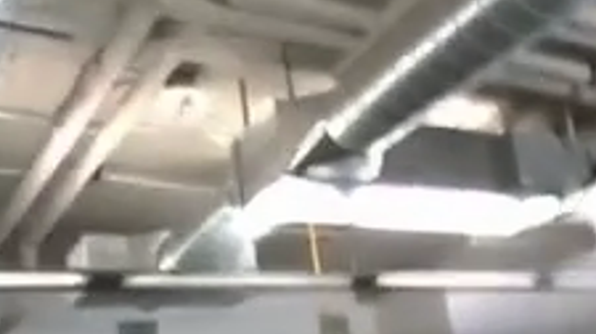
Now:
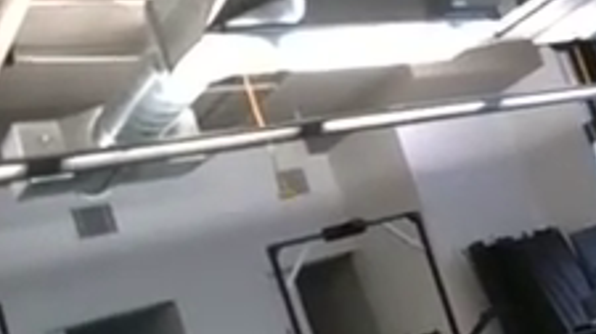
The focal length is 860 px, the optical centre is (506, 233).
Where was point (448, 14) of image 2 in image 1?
[515, 190]
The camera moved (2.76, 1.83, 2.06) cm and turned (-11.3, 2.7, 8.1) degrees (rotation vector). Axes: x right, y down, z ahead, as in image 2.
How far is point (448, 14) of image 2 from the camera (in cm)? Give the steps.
In image 1: (515, 190)
Lens distortion: small
Corrected for the turn = (515, 190) rotated by (11.3, -2.7, -8.1) degrees = (456, 18)
Disparity in x = 456 − 448 = 8 px, too small to triangulate
Depth by eye ≈ 334.4 cm
